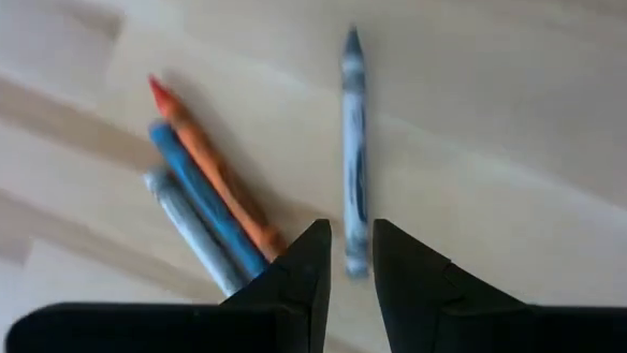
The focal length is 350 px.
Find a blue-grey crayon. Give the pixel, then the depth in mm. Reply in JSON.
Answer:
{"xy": [352, 142], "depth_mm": 130}

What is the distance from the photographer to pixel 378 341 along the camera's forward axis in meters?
0.133

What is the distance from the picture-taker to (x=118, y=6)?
0.142m

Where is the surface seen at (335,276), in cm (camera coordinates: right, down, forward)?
(0.9, 3.8, 13.4)

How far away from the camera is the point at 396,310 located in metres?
0.080

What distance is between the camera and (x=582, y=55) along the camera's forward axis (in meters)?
0.121

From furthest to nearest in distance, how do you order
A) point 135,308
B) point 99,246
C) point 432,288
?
point 99,246 > point 432,288 > point 135,308

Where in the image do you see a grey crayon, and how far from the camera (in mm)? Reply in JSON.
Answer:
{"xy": [190, 228], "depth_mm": 133}

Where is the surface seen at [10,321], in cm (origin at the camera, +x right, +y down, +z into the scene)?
(-12.9, 6.2, 15.1)

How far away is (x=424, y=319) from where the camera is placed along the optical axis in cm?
6.5

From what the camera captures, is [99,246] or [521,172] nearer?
[521,172]

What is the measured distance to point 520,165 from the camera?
0.125 m

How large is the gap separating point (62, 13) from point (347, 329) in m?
0.172

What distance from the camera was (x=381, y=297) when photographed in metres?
0.092

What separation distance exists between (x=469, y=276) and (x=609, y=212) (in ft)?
0.306

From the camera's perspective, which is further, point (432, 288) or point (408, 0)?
point (408, 0)

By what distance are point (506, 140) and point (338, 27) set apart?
0.075 metres

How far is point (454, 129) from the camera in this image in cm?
12.7

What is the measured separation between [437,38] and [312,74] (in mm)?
48
